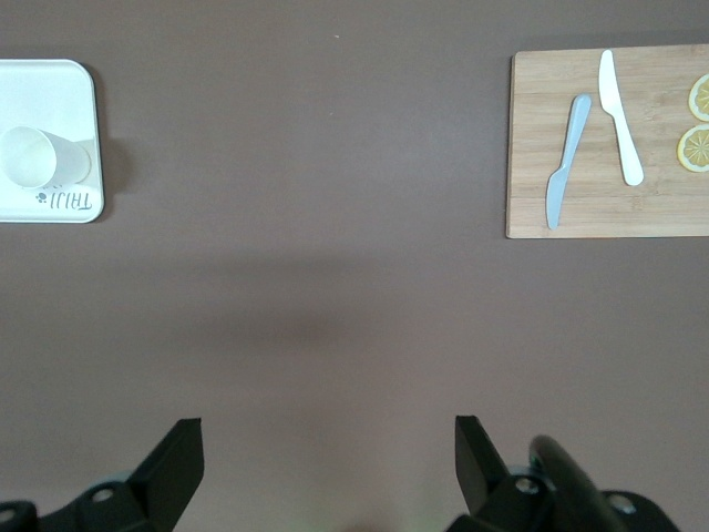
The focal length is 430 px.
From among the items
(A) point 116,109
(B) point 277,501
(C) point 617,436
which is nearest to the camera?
(A) point 116,109

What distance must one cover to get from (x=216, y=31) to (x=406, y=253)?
1.298 ft

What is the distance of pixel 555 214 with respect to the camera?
1.895 ft

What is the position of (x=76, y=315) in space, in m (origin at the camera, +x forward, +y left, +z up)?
(0.650, 0.429, -0.073)

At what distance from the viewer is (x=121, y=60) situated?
0.585 m

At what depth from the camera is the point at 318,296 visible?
2.051 feet

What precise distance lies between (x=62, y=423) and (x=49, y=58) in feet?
1.809

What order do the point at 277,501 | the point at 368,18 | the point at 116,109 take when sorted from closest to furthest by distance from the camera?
the point at 368,18, the point at 116,109, the point at 277,501

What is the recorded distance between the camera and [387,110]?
1.896ft

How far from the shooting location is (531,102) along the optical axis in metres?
0.560

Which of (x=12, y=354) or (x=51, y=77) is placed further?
(x=12, y=354)

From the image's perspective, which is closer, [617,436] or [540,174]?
[540,174]

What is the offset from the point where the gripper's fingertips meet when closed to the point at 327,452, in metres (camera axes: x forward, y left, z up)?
(0.501, 0.035, -0.228)

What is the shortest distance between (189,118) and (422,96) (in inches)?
12.66

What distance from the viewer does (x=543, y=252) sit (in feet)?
1.959

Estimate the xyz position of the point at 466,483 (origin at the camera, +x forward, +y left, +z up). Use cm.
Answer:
(13.0, -3.4, -6.6)

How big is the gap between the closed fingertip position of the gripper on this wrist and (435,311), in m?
0.472

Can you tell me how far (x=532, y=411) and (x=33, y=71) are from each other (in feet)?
2.826

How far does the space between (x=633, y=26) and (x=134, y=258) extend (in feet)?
2.461

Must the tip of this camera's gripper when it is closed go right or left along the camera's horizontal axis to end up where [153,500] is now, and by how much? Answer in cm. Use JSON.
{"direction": "left", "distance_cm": 4.4}

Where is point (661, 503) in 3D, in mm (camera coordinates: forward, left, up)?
(649, -465, -360)

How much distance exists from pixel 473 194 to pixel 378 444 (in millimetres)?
401

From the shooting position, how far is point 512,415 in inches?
25.14

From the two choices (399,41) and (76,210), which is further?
(76,210)

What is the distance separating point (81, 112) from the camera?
59.5 centimetres

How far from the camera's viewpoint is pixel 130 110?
1.954ft

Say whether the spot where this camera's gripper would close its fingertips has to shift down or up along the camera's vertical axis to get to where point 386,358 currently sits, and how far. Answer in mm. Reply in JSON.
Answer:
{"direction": "down", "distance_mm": 74}
